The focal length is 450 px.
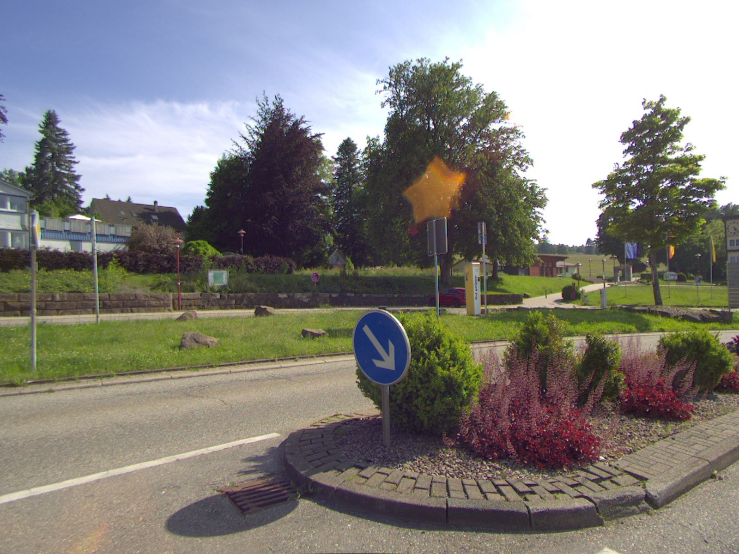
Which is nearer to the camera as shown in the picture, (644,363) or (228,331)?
(644,363)

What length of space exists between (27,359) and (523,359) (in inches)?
306

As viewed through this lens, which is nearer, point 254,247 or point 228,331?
point 228,331

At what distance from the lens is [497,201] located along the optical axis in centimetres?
4110

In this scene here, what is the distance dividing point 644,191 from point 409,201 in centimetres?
2005

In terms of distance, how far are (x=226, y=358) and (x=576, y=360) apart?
20.2 feet

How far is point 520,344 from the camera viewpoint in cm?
567

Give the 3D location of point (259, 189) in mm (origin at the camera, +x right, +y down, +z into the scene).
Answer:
(-15707, -11940, 64588)

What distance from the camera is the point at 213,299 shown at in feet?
82.5

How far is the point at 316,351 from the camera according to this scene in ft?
32.2

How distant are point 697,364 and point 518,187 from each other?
124ft

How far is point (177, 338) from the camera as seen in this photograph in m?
9.97

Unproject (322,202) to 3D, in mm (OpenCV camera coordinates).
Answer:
(-7047, -10562, 66974)

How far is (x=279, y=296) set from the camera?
91.9 ft

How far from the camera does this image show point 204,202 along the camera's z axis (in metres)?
66.8

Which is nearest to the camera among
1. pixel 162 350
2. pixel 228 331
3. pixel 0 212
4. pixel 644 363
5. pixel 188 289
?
pixel 644 363

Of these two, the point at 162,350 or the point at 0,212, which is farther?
the point at 0,212

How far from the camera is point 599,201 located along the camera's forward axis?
24279 millimetres

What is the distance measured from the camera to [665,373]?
5.29 metres

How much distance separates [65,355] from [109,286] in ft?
47.6

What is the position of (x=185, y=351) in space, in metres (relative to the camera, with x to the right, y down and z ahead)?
(-3.64, 1.41, 8.87)

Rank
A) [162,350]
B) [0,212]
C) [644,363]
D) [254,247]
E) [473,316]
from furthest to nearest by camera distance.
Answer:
[254,247]
[0,212]
[473,316]
[162,350]
[644,363]

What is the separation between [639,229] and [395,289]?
61.3ft
